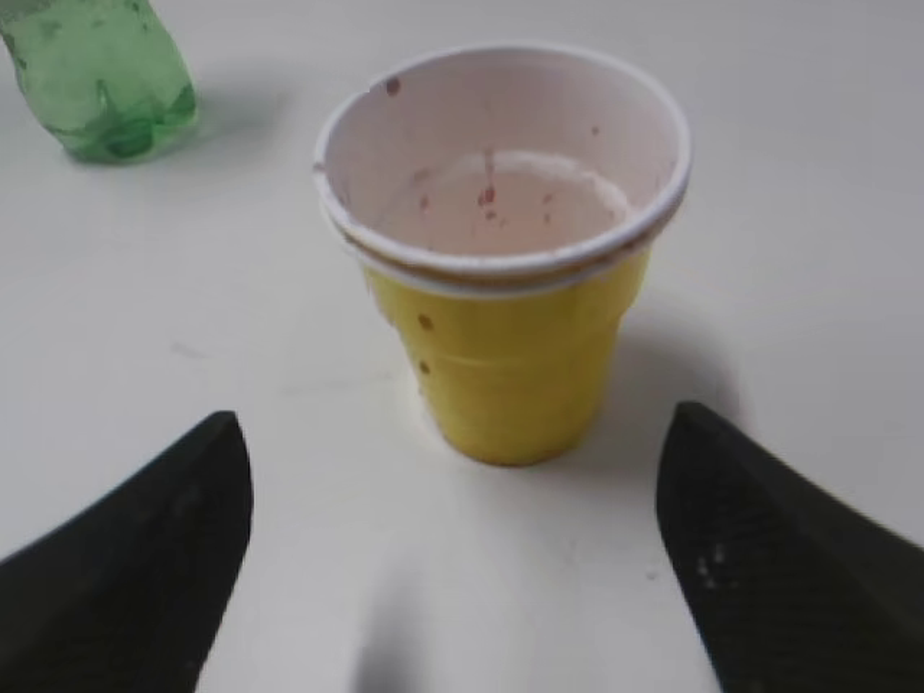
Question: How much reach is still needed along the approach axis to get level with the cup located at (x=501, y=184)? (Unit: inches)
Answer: 2.8 in along the approach axis.

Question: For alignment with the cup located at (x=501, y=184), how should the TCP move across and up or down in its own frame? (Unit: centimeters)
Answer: It's 1.2 cm to the right and 3.2 cm up.

